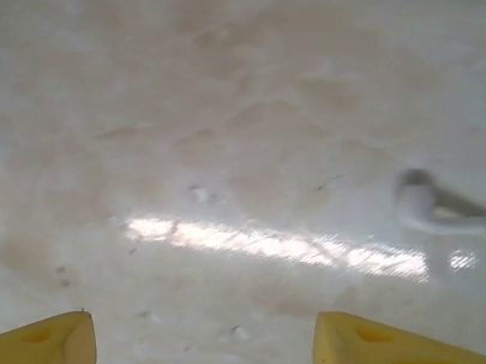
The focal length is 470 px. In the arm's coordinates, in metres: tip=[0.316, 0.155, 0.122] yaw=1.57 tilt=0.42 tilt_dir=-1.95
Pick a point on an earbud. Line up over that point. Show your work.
Earbud: pixel (417, 207)
Going straight down, the gripper lands at: (307, 169)
Gap right in the image ≈ 0.042 m
Gap up in the image ≈ -0.010 m
Image right, in the arm's axes = (cos(yaw), sin(yaw)) = (cos(1.57), sin(1.57)) = (0.001, 1.000)
Image up, in the arm's axes = (-sin(yaw), cos(yaw)) = (-1.000, 0.001)
Move = gap right × image right + gap up × image up = 0.042 × (0.001, 1.000) + (-0.010) × (-1.000, 0.001) = (0.010, 0.042) m
New position = tip + move = (0.316, 0.155) + (0.010, 0.042) = (0.326, 0.197) m
Distance to move = √(0.010² + 0.042²) = 0.043 m
Already lined up (within 0.02 m)? 0.043 ≥ 0.02, so no
